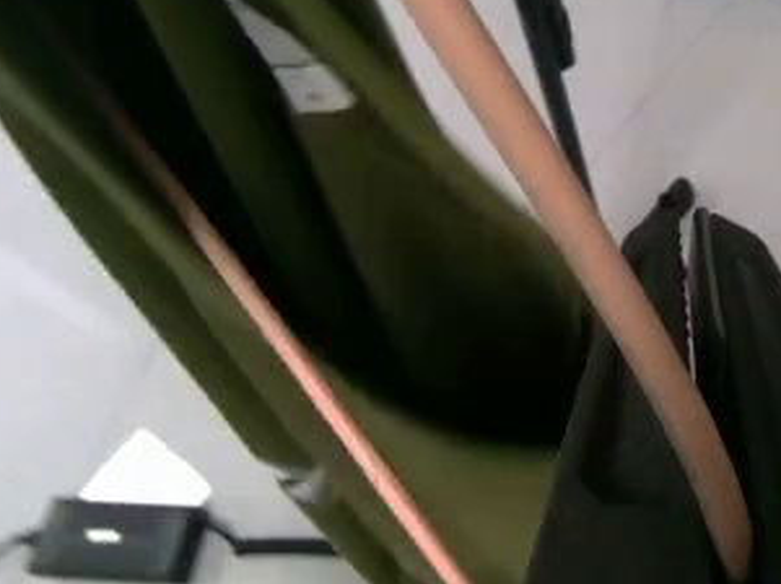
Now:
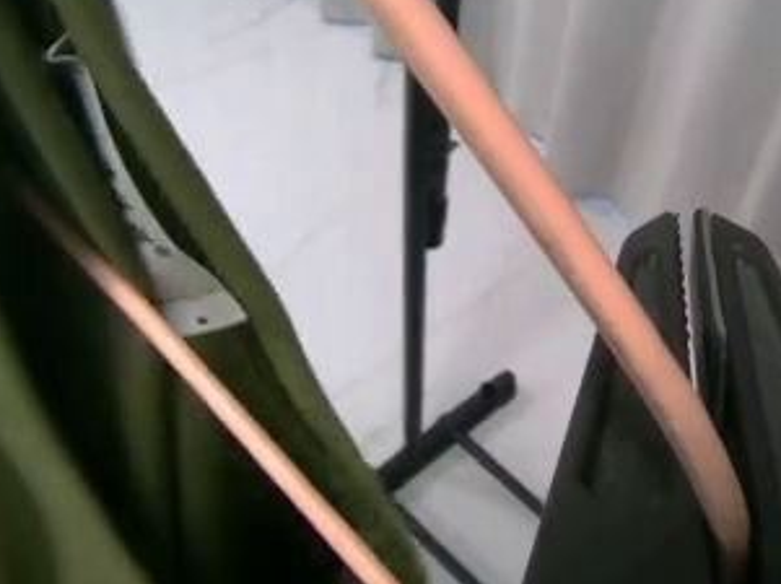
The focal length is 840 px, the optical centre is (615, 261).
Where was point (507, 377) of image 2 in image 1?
[682, 185]
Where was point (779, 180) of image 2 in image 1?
out of view
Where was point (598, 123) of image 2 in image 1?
out of view
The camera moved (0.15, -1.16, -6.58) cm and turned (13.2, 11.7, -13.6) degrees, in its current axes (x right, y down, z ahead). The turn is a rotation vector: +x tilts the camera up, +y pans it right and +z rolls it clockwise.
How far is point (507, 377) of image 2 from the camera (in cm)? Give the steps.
Same point in image 1: (682, 185)
Lens distortion: small
With the camera's turn undone = (682, 185) rotated by (-13.2, -11.7, 13.6) degrees = (503, 376)
Parallax in x = 503 − 507 = -4 px, too small to triangulate
Depth by eye ≈ 127.7 cm
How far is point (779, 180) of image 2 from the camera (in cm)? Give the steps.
Same point in image 1: out of view, so can't triangulate
Depth by eye ≈ 126.0 cm
